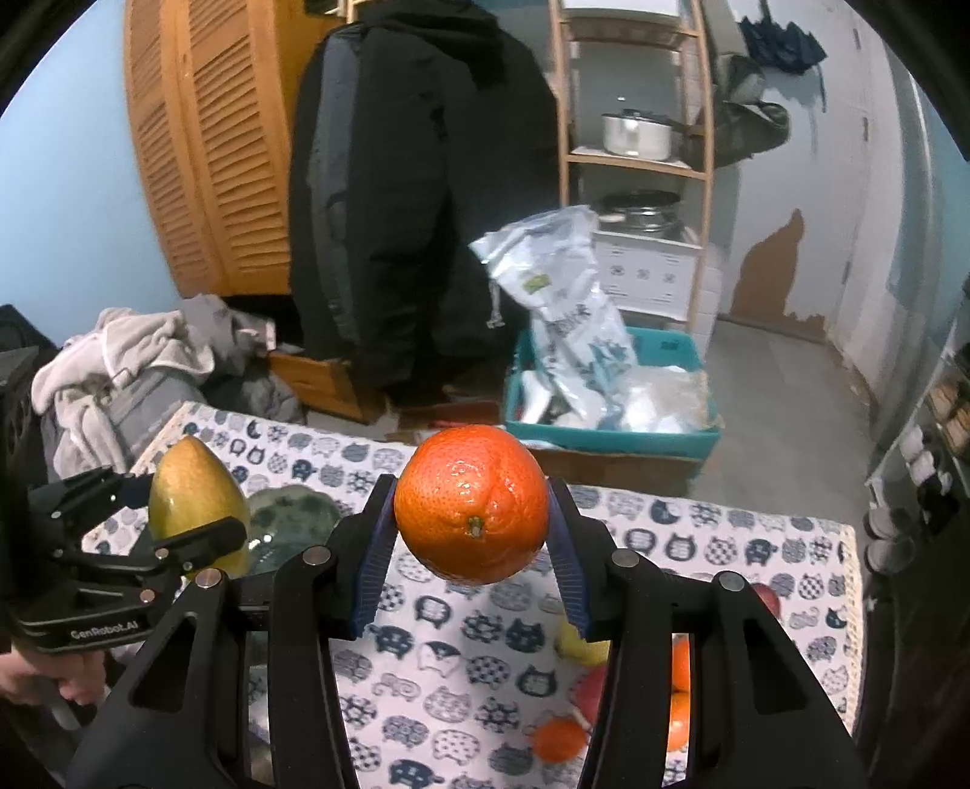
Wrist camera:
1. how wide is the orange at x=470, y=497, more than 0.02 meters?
Yes
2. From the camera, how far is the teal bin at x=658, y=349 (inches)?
Roughly 26.6 inches
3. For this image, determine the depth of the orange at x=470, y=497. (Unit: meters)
Roughly 0.085 meters
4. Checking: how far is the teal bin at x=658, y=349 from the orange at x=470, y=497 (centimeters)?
Roughly 71.0 centimeters
